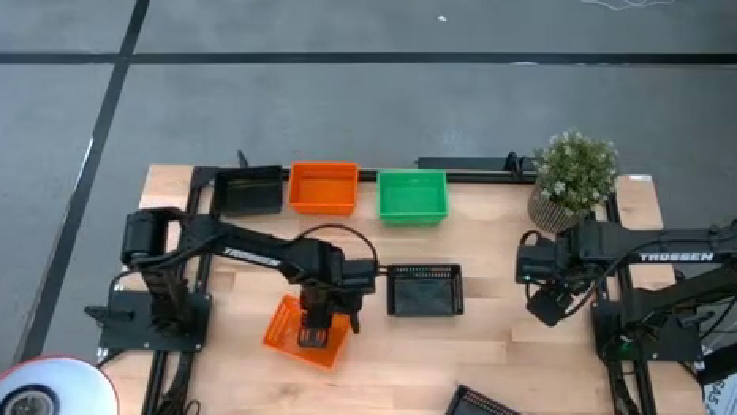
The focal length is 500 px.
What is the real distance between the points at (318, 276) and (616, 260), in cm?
44.3
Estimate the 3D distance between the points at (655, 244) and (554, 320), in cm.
23.7
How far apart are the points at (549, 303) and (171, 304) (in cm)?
66.6
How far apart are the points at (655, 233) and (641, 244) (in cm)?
2.5
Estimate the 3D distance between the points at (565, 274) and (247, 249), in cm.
47.2
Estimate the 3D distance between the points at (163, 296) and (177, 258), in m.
0.20
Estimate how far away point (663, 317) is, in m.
0.88
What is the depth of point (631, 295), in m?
0.92
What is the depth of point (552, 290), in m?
0.91
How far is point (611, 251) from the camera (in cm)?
70.9
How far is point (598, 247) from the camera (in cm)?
71.5
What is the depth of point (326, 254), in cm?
82.2
